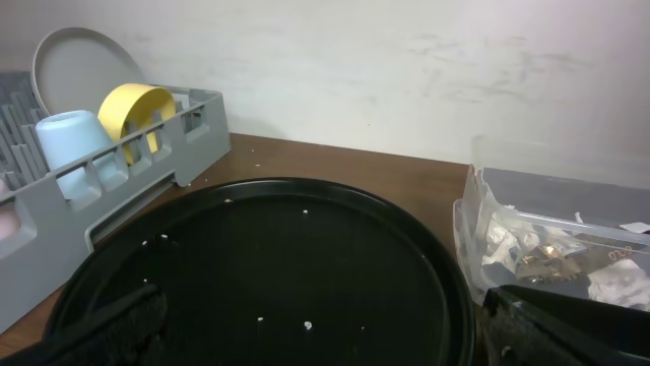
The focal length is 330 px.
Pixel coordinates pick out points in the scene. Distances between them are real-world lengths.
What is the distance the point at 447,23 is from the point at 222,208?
0.428 m

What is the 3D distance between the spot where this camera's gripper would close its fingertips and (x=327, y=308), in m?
0.219

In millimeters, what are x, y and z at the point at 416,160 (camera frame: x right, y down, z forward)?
(173, -39, 600)

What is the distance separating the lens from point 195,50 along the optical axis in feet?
2.047

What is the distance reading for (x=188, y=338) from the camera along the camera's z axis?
0.879ft

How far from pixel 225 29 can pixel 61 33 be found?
0.244m

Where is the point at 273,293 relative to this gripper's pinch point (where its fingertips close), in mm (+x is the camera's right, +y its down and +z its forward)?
(-46, 71, 217)

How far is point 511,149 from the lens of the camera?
47.8 centimetres

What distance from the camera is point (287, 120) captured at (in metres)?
0.642

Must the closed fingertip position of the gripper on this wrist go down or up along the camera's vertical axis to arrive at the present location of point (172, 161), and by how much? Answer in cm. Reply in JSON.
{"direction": "up", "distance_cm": 6.3}

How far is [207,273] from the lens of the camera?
1.085 feet

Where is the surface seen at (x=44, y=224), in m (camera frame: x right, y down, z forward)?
(-0.248, 0.038, 0.292)

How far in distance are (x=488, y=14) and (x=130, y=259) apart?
1.859ft

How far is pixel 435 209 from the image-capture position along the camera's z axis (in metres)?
0.458

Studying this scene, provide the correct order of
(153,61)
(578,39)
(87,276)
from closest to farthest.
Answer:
(87,276)
(578,39)
(153,61)

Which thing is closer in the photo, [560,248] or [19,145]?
[560,248]

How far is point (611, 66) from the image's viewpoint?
466mm

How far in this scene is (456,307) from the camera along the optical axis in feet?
0.968

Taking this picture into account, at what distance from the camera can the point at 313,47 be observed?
0.569 m

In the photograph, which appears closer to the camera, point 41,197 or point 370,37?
point 41,197

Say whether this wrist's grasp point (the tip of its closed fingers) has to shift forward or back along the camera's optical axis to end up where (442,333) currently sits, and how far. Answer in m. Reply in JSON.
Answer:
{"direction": "forward", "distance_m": 0.185}

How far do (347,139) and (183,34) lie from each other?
368 mm

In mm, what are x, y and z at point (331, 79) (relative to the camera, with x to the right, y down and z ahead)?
(17, -181, 586)

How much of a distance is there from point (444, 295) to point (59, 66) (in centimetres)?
56.6

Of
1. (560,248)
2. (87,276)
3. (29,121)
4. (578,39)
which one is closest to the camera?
(560,248)

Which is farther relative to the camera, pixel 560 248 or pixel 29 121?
pixel 29 121

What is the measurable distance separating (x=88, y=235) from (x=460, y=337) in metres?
0.366
